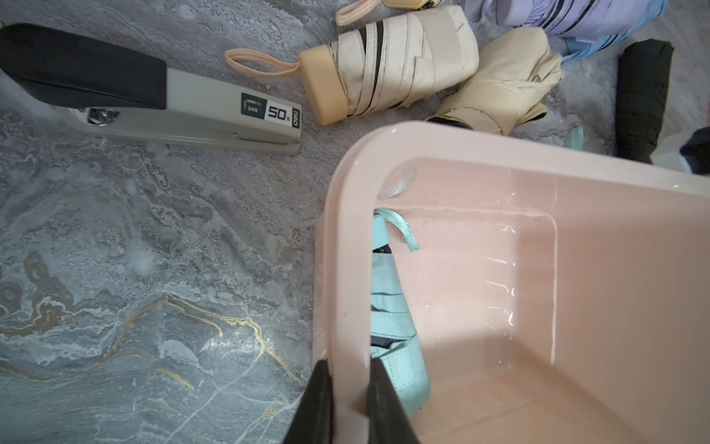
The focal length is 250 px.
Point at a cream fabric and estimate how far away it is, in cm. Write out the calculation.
Pixel: (494, 104)
Edges: (479, 65), (543, 114)
Size in the image = √((543 - 479)² + (114 - 65)²) = 81 px
Actual size ≈ 7.2 cm
Depth = focal length × actual size / size in the image = 250 × 7.2 / 81 = 22.2 cm
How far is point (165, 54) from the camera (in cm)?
17.8
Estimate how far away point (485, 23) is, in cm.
27.5
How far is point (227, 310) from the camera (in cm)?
19.5
